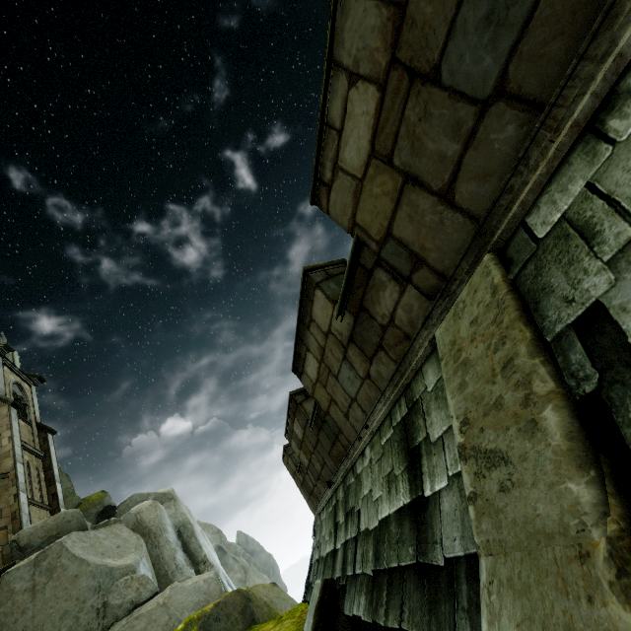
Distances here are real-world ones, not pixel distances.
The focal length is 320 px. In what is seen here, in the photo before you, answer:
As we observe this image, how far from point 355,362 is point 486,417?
2468mm

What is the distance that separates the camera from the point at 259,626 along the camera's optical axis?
8.84 meters

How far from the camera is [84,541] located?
46.0 feet

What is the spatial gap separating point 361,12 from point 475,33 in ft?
3.09

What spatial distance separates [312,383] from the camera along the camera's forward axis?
5.61m

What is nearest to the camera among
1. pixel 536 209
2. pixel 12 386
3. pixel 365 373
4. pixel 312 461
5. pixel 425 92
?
pixel 536 209

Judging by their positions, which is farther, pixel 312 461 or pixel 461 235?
pixel 312 461

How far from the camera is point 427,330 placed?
8.91 feet

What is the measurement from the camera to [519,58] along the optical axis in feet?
5.13

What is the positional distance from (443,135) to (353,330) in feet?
7.44

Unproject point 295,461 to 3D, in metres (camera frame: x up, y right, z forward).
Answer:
(-4.38, -0.60, 9.43)

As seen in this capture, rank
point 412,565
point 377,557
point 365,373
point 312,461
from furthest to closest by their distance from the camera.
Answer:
point 312,461, point 365,373, point 377,557, point 412,565

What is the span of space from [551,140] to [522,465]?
57.8 inches

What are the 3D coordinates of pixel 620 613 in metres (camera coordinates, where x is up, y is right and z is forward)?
(-0.79, 0.81, 0.84)

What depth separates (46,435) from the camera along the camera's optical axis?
838 inches

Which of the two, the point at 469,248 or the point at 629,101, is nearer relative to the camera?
the point at 629,101

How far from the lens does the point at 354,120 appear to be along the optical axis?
2586 millimetres

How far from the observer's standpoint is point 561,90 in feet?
4.75

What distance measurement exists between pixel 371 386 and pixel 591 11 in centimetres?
344

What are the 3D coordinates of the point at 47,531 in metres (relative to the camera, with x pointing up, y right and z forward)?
(-9.84, -12.18, 14.35)

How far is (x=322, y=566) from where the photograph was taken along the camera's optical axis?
6.38 metres

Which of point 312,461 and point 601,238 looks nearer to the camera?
point 601,238

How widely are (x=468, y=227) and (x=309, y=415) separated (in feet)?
18.2
